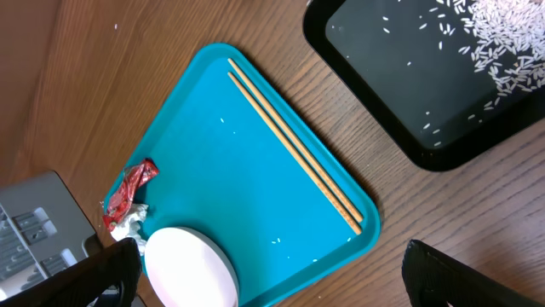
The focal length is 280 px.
distance, fingertips to the wooden stick near 261,99 ... 24.9 centimeters
fingertip plane to the teal tray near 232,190 ... 25.3 centimeters
lateral correction for the teal tray ... Left 5.4 centimeters
